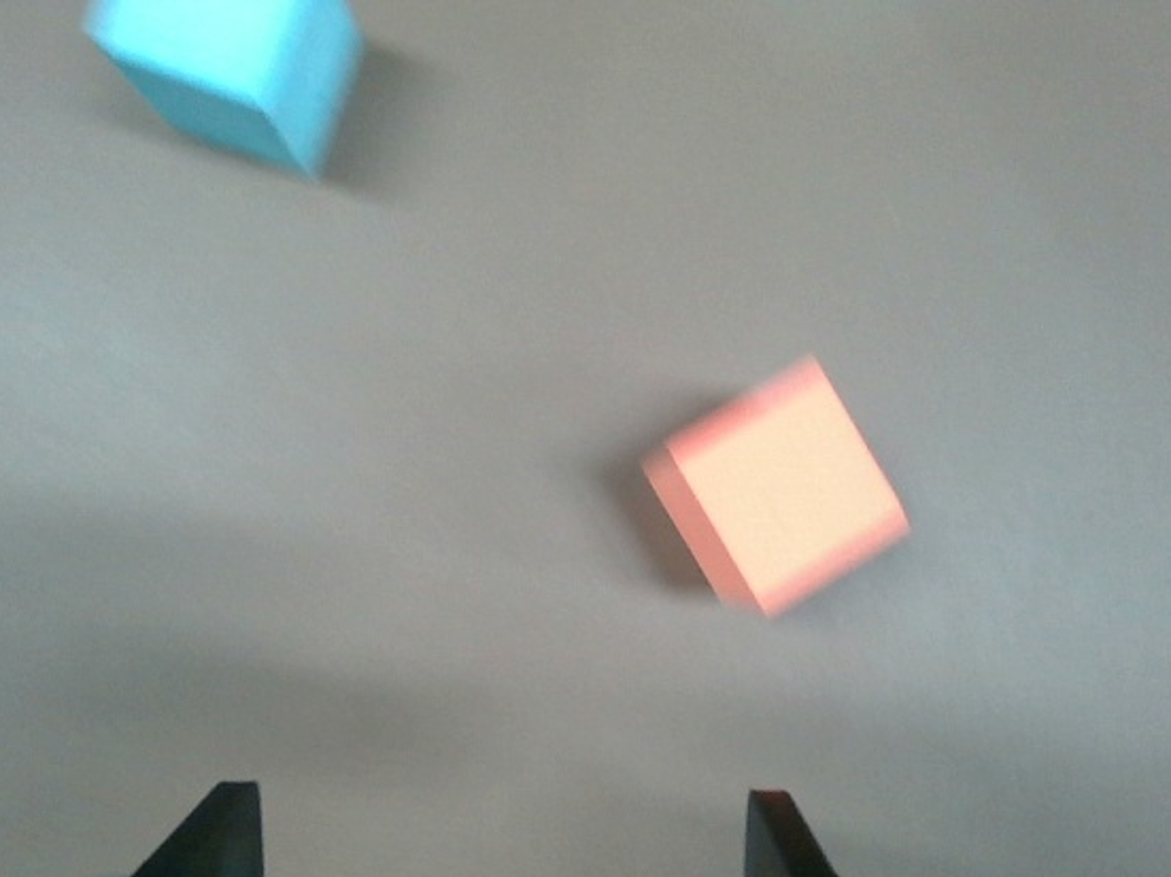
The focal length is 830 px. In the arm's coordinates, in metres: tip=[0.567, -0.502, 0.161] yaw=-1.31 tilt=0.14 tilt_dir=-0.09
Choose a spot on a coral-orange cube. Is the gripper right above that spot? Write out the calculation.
Coral-orange cube: pixel (778, 487)
Where the gripper would land: (512, 694)
Offset right in the image: about 0.090 m
Offset up in the image: about 0.076 m
Image right, in the arm's axes = (cos(yaw), sin(yaw)) = (cos(-1.31), sin(-1.31)) = (0.258, -0.966)
Image up, in the arm's axes = (-sin(yaw), cos(yaw)) = (0.966, 0.258)
Move = offset right * image right + offset up * image up = 0.090 * (0.258, -0.966) + 0.076 * (0.966, 0.258) = (0.097, -0.067) m
Target = tip + move = (0.567, -0.502) + (0.097, -0.067) = (0.664, -0.569) m
Distance to move = sqrt(0.097^2 + (-0.067)^2) = 0.118 m
Lined up (within 0.02 m)? 0.118 >= 0.02, so no
